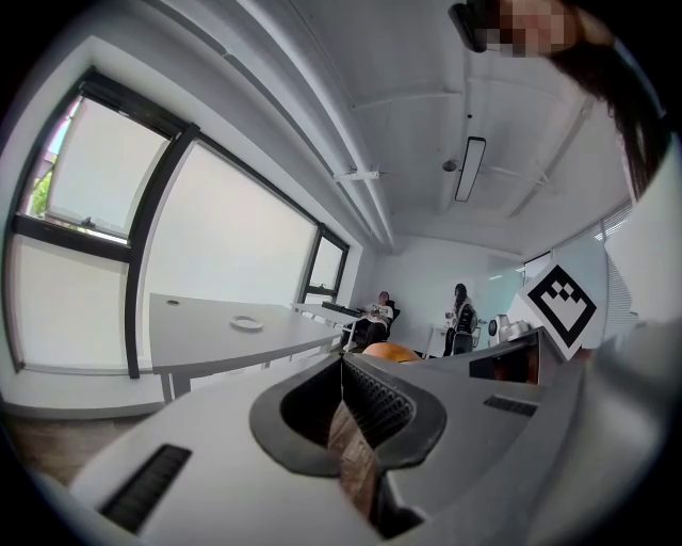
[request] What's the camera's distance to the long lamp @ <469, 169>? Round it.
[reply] 143 centimetres.
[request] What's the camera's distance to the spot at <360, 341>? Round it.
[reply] 250 centimetres.
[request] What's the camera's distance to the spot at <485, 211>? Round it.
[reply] 272 centimetres.
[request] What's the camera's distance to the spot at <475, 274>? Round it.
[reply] 270 centimetres.
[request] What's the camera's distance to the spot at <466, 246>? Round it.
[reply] 286 centimetres.
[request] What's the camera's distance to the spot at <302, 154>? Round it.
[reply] 114 centimetres.
